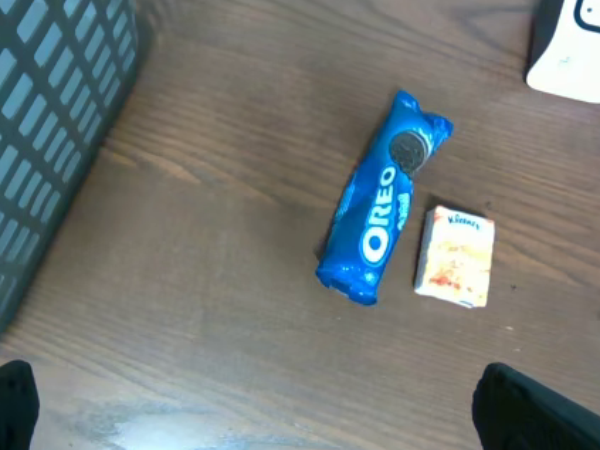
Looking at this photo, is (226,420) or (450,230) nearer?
(226,420)

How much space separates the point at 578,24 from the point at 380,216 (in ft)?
0.791

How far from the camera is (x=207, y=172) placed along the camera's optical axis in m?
0.421

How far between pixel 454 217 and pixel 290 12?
0.267 m

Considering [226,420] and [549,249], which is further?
[549,249]

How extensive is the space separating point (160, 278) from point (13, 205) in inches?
5.41

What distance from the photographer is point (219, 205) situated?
16.28 inches

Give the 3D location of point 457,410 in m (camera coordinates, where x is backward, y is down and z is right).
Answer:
(-0.386, 0.151, 0.126)

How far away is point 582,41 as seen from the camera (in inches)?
16.60

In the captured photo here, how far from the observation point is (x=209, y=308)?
38.8 cm

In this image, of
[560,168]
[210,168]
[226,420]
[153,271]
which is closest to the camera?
[226,420]

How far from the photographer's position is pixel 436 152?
44.8 centimetres

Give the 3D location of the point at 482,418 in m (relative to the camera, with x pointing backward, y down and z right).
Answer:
(-0.097, 0.039, 0.037)

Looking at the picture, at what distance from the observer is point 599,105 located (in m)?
0.479

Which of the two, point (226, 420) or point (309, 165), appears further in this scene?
point (309, 165)

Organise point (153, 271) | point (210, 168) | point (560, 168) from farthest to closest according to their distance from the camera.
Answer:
point (560, 168)
point (210, 168)
point (153, 271)

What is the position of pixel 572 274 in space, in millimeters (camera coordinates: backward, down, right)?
(-428, 44, 237)

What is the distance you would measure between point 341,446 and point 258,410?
0.232 feet

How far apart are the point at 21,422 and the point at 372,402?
330mm

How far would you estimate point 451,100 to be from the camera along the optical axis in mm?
465

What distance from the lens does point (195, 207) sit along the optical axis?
0.410m

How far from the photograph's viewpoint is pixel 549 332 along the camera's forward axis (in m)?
0.412

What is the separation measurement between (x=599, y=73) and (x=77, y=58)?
442 millimetres
